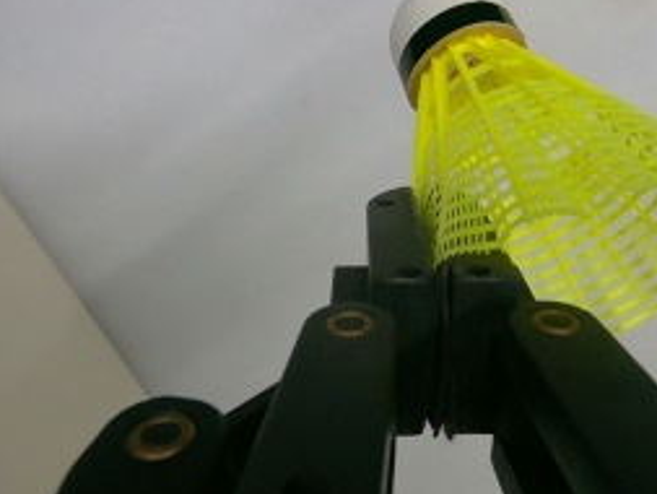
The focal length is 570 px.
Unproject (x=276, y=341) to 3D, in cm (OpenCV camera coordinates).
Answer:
(-2.0, 3.8, 22.9)

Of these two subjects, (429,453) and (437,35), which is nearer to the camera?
(437,35)

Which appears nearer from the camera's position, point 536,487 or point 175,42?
point 536,487

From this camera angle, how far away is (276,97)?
240 millimetres

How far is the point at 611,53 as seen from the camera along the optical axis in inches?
9.27

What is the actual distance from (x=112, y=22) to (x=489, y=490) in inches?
9.75

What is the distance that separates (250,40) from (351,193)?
78 mm

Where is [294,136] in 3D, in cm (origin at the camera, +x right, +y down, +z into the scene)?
(-1.3, -4.6, 23.8)

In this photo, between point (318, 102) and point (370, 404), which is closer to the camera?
point (370, 404)

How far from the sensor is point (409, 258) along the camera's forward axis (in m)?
0.09

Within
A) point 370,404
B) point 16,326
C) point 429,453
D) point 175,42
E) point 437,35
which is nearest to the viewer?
point 370,404

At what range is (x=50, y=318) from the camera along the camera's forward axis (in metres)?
0.19

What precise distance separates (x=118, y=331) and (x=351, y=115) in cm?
12.9

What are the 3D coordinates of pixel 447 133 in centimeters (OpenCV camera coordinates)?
(2.0, -1.9, 9.2)

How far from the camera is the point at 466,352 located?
3.25 inches

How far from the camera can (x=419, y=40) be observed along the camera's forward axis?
3.92 inches

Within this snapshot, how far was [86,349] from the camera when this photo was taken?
0.664 ft

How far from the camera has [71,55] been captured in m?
0.25

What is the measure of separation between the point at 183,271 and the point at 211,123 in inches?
2.45

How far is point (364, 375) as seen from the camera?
6.8 centimetres

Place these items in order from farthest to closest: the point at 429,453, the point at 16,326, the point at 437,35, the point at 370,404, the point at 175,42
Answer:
the point at 175,42 > the point at 429,453 > the point at 16,326 > the point at 437,35 > the point at 370,404

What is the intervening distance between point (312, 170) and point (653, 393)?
7.37 inches
